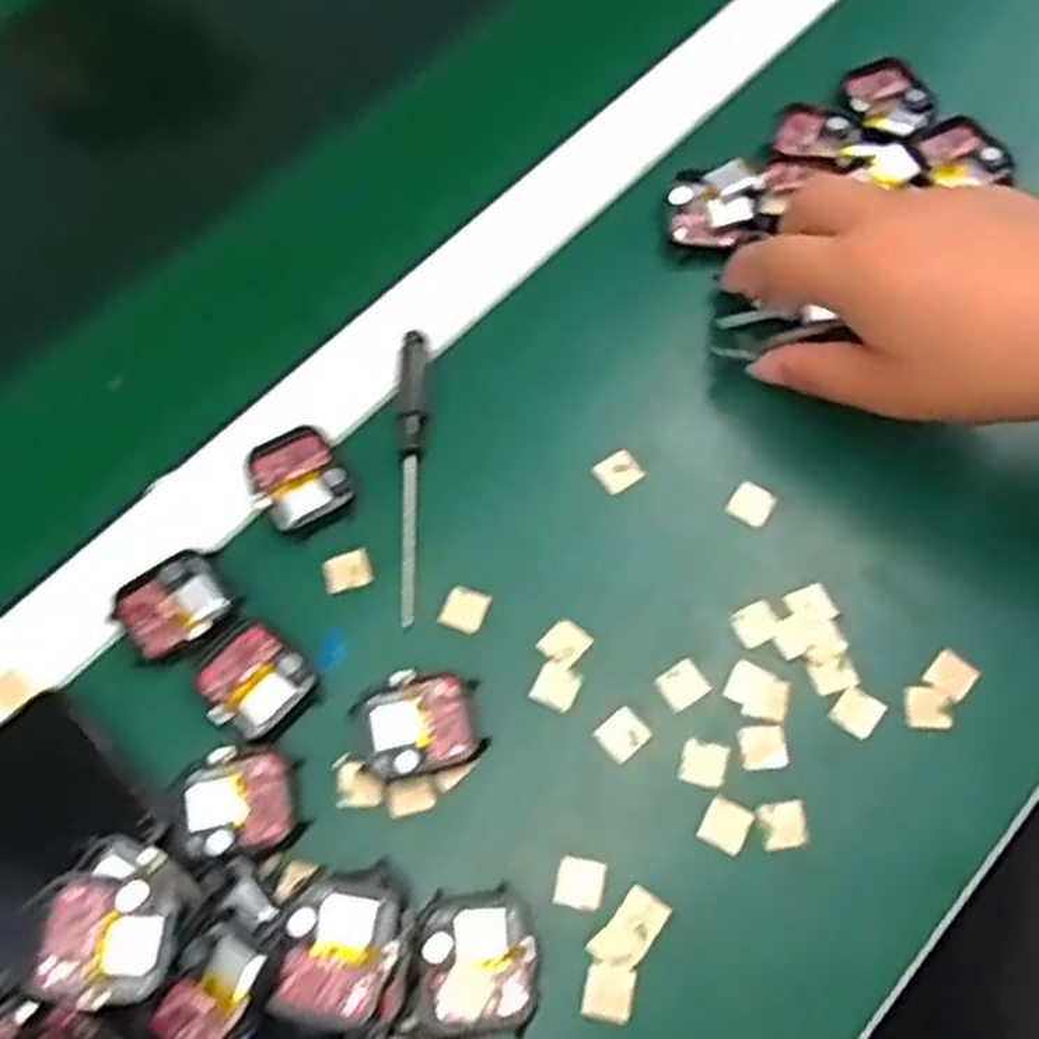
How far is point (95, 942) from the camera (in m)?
0.314
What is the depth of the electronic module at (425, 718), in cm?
37.3
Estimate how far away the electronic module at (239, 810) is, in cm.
36.3
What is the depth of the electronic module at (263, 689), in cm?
38.1
